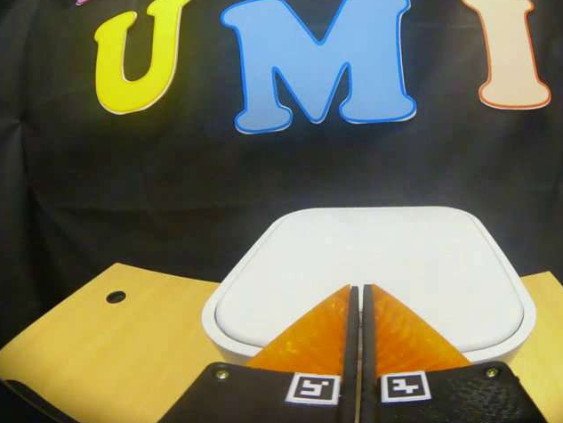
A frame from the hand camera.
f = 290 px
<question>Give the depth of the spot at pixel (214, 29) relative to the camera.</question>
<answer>Its depth is about 438 mm.</answer>
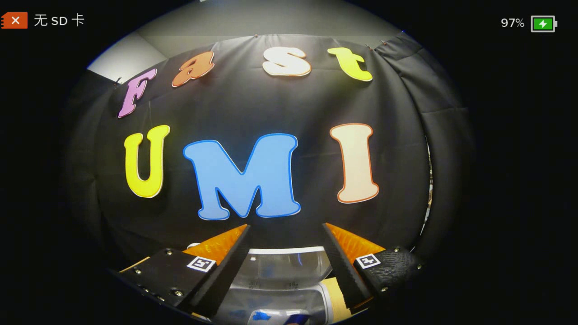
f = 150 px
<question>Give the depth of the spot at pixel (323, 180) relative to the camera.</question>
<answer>Its depth is about 446 mm.</answer>
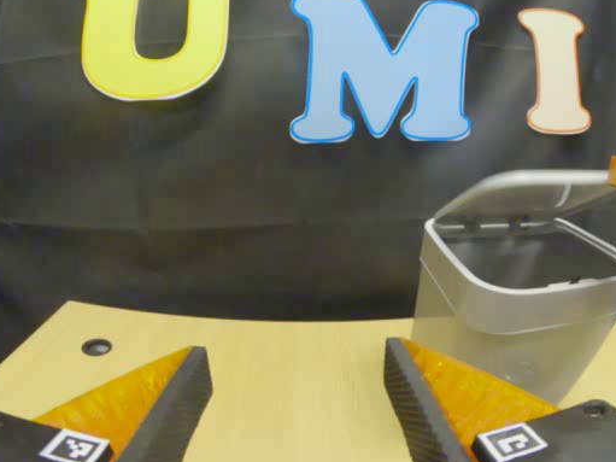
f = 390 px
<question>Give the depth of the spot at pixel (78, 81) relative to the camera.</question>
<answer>Its depth is about 617 mm.</answer>
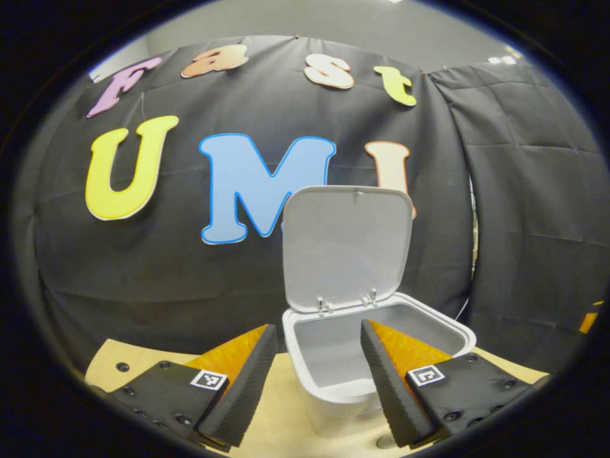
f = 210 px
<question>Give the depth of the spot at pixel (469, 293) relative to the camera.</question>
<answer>Its depth is about 542 mm.</answer>
